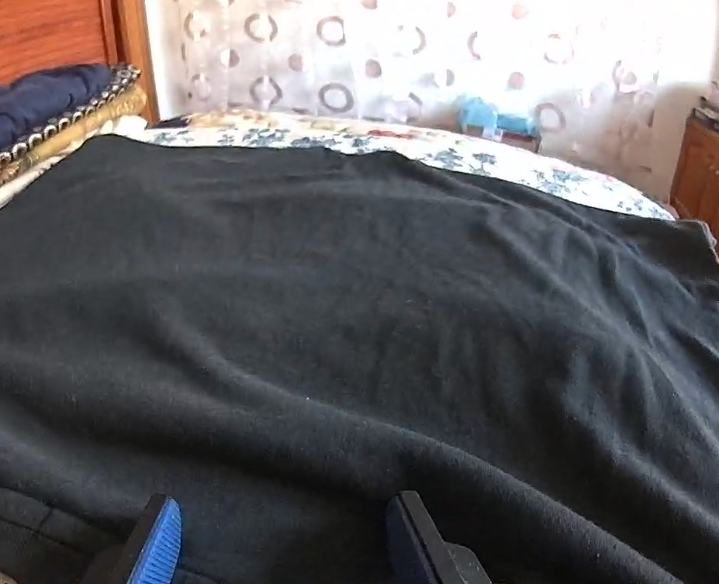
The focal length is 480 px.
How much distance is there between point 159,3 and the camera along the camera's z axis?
1.882m

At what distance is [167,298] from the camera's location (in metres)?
0.185

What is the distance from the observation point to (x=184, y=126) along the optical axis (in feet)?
4.223

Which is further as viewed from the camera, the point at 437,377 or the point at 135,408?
the point at 437,377

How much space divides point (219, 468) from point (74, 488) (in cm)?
4.3

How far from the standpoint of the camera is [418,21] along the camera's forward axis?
1.797 meters

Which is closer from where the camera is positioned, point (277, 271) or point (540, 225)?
point (277, 271)

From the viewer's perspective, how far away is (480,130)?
1808 mm

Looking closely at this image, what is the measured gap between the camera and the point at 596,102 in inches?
69.29

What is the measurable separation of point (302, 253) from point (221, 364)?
0.264 feet

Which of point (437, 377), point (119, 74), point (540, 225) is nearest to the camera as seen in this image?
point (437, 377)

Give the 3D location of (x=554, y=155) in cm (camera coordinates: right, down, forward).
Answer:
(86.6, -62.5, 193.5)

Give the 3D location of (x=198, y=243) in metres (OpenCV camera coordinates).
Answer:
(-0.078, -0.026, 0.226)

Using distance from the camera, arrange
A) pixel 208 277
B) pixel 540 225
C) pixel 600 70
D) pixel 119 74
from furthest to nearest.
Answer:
pixel 600 70 > pixel 119 74 > pixel 540 225 > pixel 208 277

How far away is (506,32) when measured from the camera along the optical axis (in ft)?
5.720

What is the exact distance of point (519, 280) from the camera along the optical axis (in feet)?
0.649

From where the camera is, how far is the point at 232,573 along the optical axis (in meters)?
0.096

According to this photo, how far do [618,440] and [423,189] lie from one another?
0.204m

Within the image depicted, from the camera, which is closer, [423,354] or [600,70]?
[423,354]

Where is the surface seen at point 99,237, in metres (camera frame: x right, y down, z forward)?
(-0.132, -0.033, 0.222)

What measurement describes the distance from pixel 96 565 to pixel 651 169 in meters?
2.328

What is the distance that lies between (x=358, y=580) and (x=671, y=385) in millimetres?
130

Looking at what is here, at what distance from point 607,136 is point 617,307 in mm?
2027
